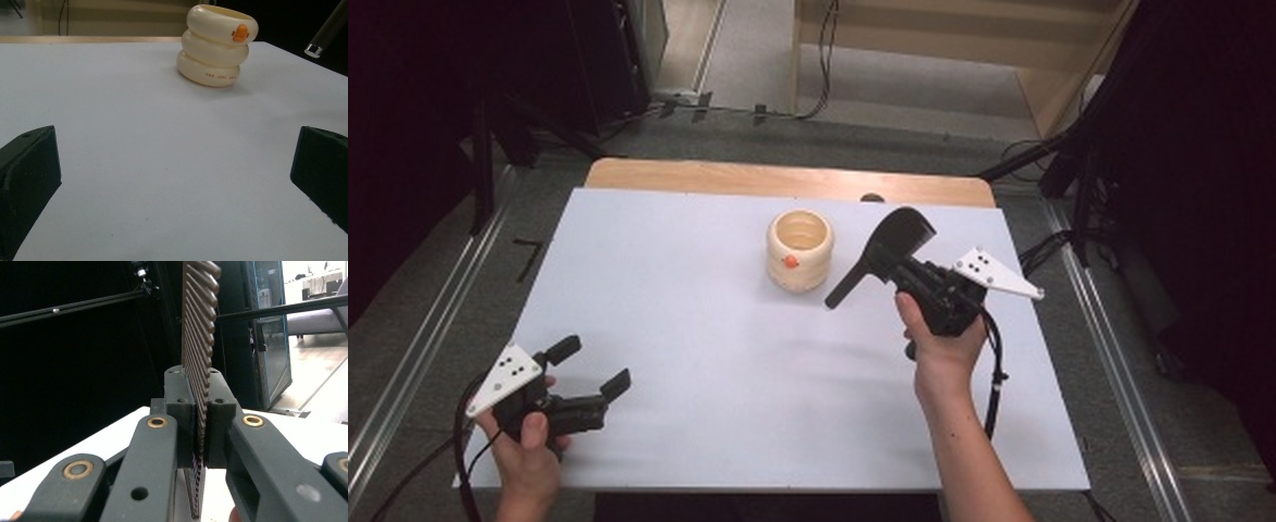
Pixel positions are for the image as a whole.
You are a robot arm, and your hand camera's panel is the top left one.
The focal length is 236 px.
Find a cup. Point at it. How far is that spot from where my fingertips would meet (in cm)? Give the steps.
Where the fingertips would meet: pixel (171, 144), depth ≈ 11.2 cm
Cup: pixel (217, 46), depth ≈ 32.1 cm
Forward = object depth - fingertip depth = 32.1 - 11.2 = 20.9 cm
Right of the fingertips ≈ 8.4 cm
Down from the fingertips ≈ -12.1 cm
Straight-line distance = √(forward² + right² + down²) = √(20.9² + 8.4² + (-12.1)²) = 25.6 cm
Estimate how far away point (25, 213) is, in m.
0.068
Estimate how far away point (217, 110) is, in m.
0.302
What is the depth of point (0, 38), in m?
0.406
